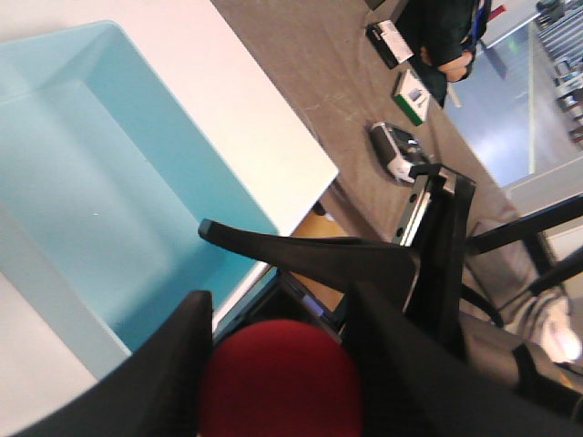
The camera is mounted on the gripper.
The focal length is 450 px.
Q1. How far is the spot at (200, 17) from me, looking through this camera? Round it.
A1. I'd say 79 cm.

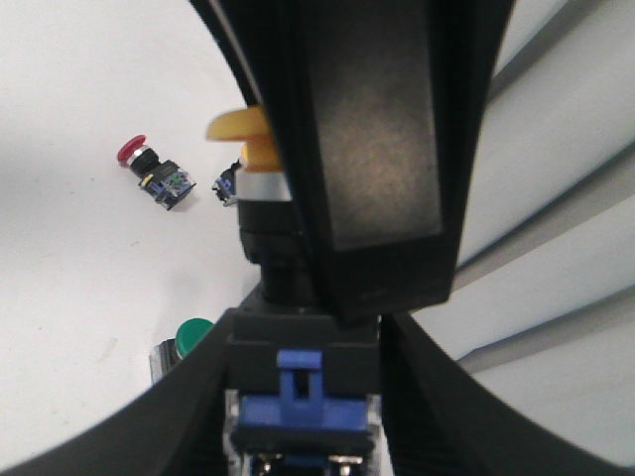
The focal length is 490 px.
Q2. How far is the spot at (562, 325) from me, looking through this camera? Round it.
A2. I'd say 44 cm.

